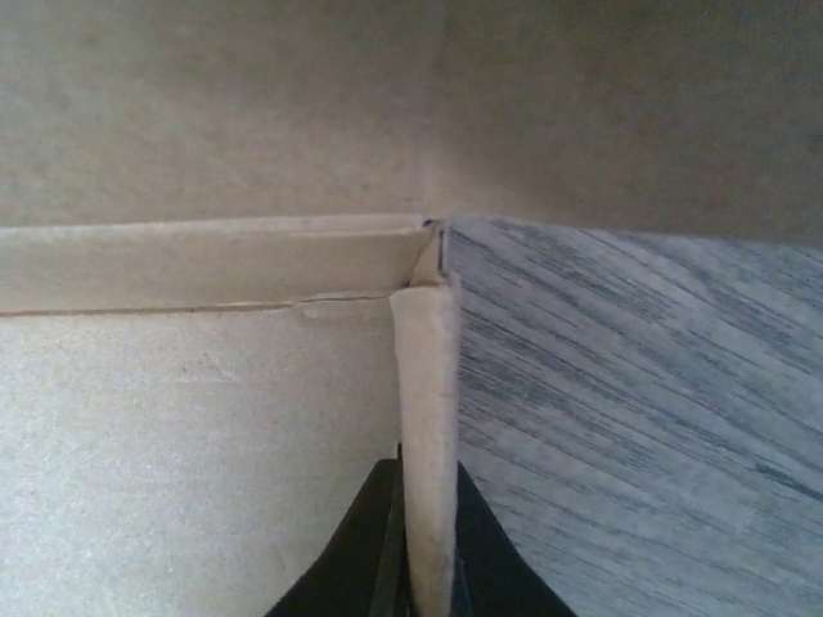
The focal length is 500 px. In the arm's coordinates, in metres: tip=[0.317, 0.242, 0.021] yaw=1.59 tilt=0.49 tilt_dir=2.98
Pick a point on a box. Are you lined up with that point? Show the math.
Box: at (229, 302)
Going straight down, the gripper lands at: (417, 489)
Offset right in the image ~ -0.037 m
Offset up in the image ~ 0.036 m
Image right, in the arm's axes = (cos(yaw), sin(yaw)) = (cos(1.59), sin(1.59)) = (-0.019, 1.000)
Image up, in the arm's axes = (-sin(yaw), cos(yaw)) = (-1.000, -0.019)
Move = offset right * image right + offset up * image up = -0.037 * (-0.019, 1.000) + 0.036 * (-1.000, -0.019) = (-0.035, -0.038) m
Goal = tip + move = (0.317, 0.242) + (-0.035, -0.038) = (0.282, 0.204) m
Length of the move = sqrt((-0.035)**2 + (-0.038)**2) = 0.052 m
Lined up (within 0.02 m)? 0.052 >= 0.02, so no
